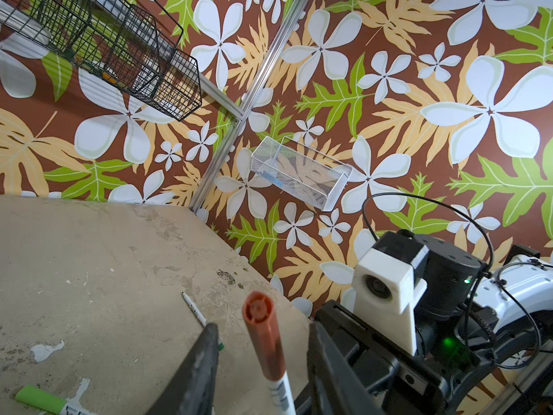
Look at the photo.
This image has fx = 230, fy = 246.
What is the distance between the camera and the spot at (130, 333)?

about 13.1 in

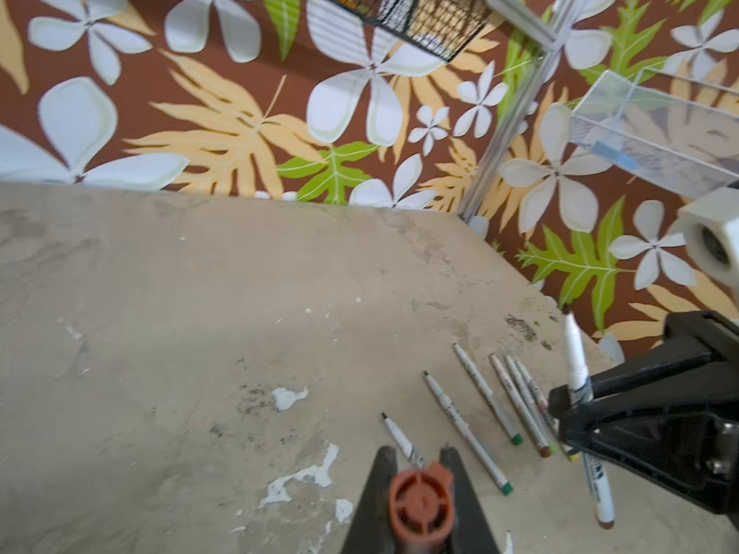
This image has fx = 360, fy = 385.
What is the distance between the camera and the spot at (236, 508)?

about 10.2 in

